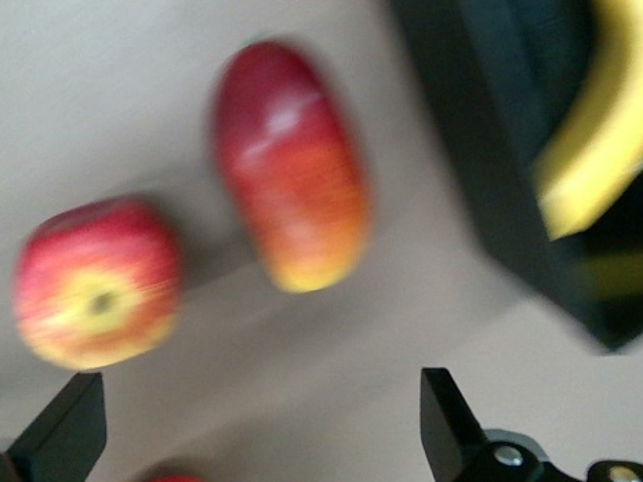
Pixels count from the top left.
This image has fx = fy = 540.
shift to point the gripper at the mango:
7 millimetres to the right, 63 millimetres up
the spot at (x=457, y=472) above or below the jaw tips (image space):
Below
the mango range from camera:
226 millimetres
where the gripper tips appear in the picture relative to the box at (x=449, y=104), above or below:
Below
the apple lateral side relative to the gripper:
Left
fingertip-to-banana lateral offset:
191 millimetres to the right
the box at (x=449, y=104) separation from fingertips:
161 millimetres
